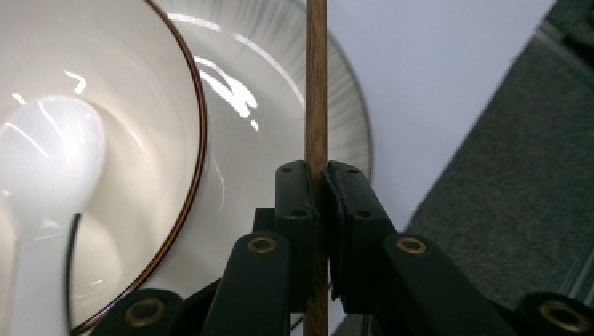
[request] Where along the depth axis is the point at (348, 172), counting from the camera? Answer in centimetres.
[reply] 9.9 centimeters
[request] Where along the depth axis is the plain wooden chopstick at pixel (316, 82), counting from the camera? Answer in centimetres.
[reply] 11.9 centimeters
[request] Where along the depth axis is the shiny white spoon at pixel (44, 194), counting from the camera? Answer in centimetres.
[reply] 12.4 centimeters
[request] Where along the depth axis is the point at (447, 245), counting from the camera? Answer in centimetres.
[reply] 83.0 centimeters
